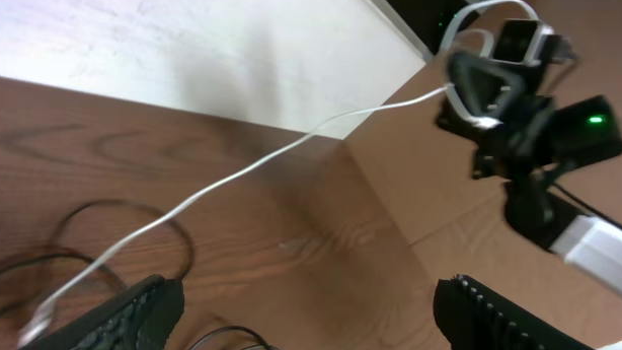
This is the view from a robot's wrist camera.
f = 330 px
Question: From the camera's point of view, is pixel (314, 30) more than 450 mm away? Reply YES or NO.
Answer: YES

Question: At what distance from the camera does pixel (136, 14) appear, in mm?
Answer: 434

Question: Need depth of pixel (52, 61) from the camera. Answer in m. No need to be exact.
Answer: 0.43

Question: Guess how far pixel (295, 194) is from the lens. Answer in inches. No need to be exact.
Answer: 29

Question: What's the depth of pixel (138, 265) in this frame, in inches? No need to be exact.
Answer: 15

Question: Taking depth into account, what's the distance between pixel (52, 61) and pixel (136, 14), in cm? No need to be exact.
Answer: 13

